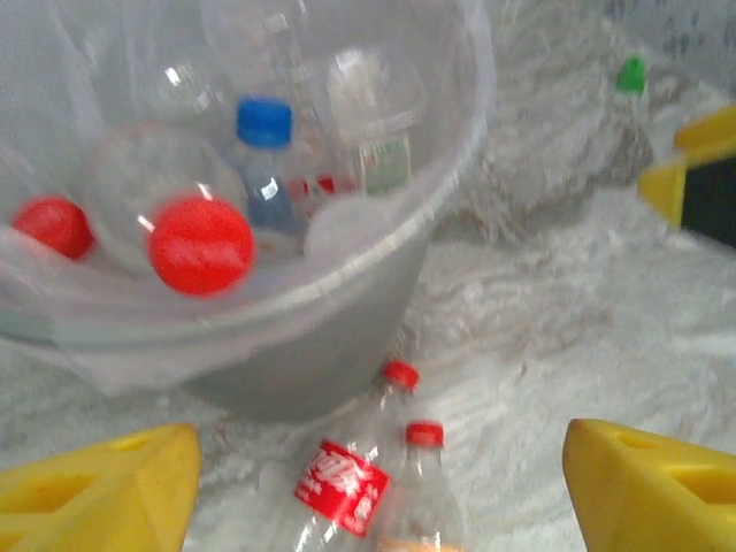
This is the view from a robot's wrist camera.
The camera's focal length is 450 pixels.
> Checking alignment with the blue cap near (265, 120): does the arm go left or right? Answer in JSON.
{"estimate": "left"}
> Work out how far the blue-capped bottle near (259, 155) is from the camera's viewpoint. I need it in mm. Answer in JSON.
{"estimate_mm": 246}
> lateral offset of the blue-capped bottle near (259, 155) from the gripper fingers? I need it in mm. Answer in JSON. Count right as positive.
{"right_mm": -66}
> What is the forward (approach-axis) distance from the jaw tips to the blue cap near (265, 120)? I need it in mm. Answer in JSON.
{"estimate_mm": 183}
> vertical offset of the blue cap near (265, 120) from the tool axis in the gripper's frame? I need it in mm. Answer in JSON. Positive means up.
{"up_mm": 44}
